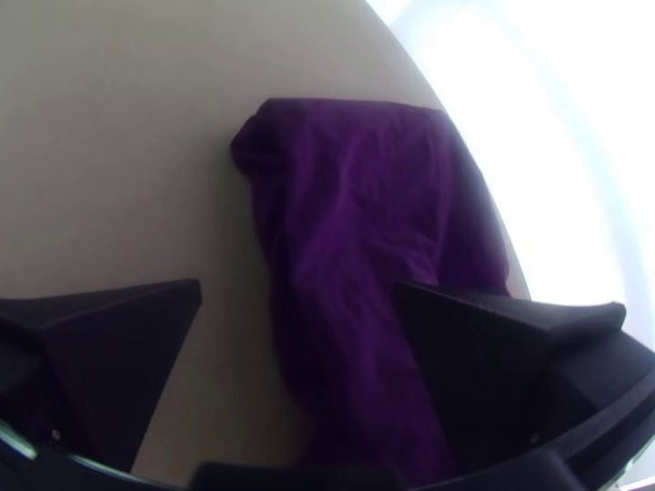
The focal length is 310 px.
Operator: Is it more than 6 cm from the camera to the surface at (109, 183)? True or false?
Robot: true
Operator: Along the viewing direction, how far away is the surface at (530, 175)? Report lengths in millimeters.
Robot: I'd say 500 mm.
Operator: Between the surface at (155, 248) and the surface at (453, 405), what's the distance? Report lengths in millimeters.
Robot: 142 mm
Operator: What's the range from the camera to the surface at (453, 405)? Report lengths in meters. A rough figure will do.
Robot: Roughly 0.07 m.
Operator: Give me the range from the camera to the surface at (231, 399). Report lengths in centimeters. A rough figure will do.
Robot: Around 14 cm.
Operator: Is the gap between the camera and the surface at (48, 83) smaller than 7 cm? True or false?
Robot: false
